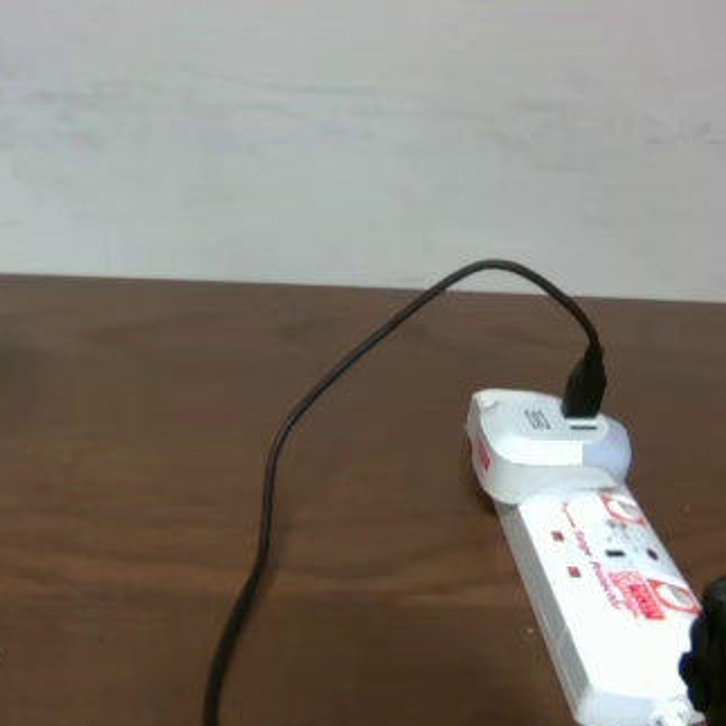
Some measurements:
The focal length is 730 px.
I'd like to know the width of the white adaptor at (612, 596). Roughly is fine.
63 millimeters.
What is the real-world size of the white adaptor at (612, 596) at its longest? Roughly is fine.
159 millimeters.
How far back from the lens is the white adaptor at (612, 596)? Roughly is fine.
295 millimeters.
